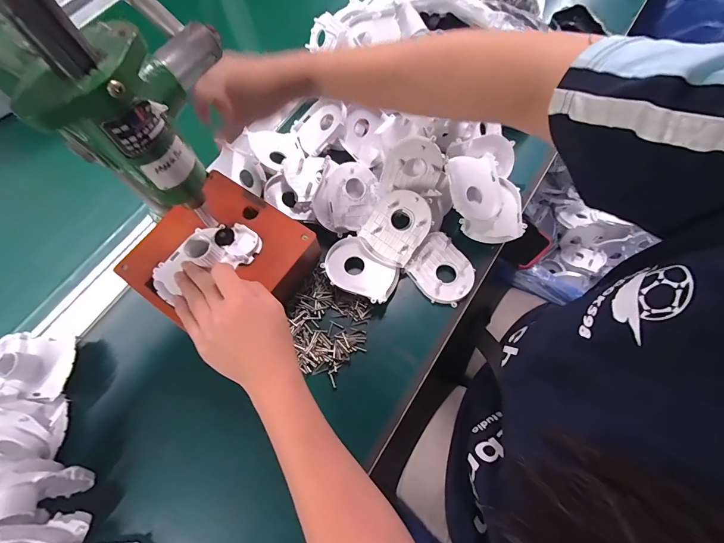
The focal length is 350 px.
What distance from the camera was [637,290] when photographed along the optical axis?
0.21m

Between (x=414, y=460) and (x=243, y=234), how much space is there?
37.9cm

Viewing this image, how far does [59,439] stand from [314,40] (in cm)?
59.4

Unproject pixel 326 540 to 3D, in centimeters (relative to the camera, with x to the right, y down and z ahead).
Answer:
(-2.7, 20.6, 26.5)

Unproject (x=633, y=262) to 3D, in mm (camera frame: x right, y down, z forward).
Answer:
(207, -7, 263)

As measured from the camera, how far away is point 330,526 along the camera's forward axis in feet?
0.88

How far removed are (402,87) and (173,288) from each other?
0.28m

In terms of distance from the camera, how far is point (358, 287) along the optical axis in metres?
0.39

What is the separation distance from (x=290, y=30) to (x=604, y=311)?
95.6 cm

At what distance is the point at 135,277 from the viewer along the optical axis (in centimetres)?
34.4

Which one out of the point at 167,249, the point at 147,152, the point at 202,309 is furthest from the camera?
the point at 167,249

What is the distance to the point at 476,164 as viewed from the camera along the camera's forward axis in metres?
0.42

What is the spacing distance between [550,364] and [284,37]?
3.181ft

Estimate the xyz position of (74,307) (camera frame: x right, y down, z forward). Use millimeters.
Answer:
(-339, 42, 408)

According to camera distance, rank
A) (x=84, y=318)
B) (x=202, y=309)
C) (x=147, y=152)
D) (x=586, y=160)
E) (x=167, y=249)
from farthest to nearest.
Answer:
(x=84, y=318)
(x=167, y=249)
(x=202, y=309)
(x=586, y=160)
(x=147, y=152)

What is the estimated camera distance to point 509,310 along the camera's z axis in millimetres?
569

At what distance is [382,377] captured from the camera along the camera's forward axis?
372 millimetres

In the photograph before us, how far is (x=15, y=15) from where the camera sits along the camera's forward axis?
0.487 ft

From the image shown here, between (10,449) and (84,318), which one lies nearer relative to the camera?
(10,449)

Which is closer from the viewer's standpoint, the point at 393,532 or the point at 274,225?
the point at 393,532

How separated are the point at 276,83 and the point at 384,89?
96 millimetres

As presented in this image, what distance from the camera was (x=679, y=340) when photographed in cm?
18.7

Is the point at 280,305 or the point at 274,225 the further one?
the point at 274,225
